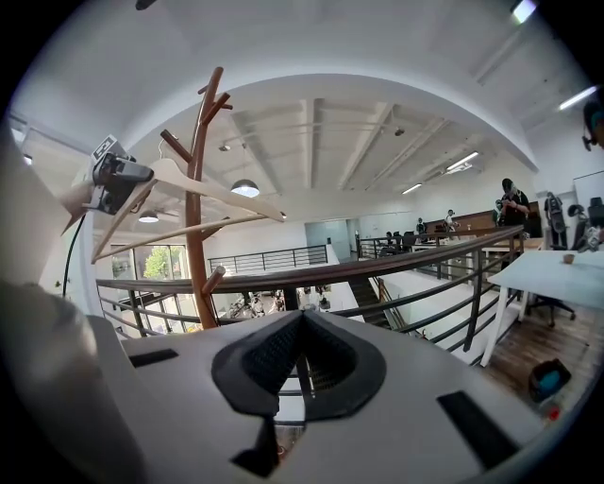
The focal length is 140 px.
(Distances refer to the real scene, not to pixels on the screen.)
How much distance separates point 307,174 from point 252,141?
248.3 centimetres

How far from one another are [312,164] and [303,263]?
4.06m

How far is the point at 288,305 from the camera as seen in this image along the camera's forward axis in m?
0.62

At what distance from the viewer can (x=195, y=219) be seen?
0.24 m

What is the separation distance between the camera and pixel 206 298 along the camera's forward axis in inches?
9.06

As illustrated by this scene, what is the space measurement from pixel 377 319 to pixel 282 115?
600.5cm

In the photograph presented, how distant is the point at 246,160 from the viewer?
345.0cm

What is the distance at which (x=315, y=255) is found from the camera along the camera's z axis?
6302 mm

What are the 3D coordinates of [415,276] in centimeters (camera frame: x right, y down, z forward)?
(258.5, 82.8, 273.8)

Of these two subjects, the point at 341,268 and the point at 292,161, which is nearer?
the point at 341,268

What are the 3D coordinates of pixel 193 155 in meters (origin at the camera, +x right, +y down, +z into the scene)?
(-0.241, -0.187, 0.238)

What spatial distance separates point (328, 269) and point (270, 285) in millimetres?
274

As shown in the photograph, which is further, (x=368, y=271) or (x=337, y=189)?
(x=337, y=189)

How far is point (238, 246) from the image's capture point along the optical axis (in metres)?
6.19

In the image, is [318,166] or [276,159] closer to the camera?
[276,159]

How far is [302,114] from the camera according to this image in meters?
2.44

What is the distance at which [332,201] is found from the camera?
19.538 ft
